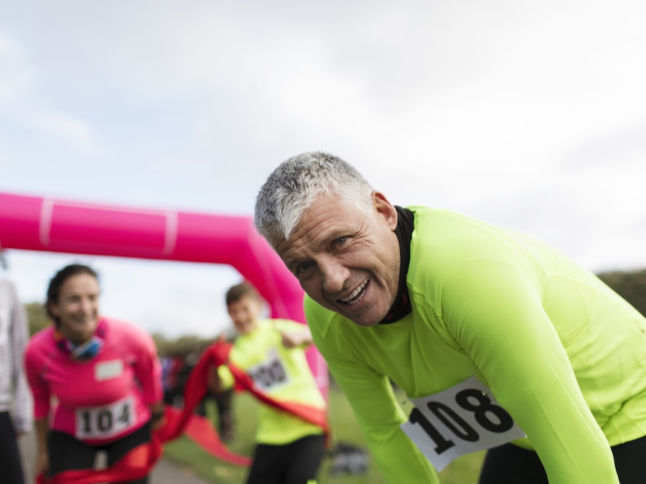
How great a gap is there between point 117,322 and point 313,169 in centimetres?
253

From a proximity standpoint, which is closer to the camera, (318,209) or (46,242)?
(318,209)

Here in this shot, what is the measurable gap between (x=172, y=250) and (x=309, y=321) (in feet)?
15.8

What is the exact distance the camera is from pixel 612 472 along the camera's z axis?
48.8 inches

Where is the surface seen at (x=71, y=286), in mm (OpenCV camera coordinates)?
(-1424, 253, 3251)

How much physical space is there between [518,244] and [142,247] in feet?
18.0

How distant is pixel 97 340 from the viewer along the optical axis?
3.32 metres

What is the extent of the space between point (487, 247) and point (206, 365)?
303 centimetres

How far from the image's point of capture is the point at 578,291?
1582mm

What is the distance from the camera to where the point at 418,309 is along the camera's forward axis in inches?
56.9

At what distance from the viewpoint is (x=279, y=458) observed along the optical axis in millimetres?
3818

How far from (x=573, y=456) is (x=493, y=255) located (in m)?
0.46

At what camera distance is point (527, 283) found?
4.20 ft

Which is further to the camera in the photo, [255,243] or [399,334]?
[255,243]

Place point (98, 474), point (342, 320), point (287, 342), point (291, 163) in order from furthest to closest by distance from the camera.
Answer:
1. point (287, 342)
2. point (98, 474)
3. point (342, 320)
4. point (291, 163)

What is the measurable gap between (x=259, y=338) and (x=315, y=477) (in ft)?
3.47

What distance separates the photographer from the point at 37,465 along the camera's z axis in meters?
3.47

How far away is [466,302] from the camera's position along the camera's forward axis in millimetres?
1261

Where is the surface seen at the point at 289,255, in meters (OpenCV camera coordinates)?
(-0.09, 0.04, 1.47)

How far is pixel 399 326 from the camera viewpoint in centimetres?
161

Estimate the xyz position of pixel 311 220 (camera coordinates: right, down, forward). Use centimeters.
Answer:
(-3, -5, 141)

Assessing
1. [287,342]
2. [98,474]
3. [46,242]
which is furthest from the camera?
[46,242]

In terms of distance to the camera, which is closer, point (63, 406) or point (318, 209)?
point (318, 209)
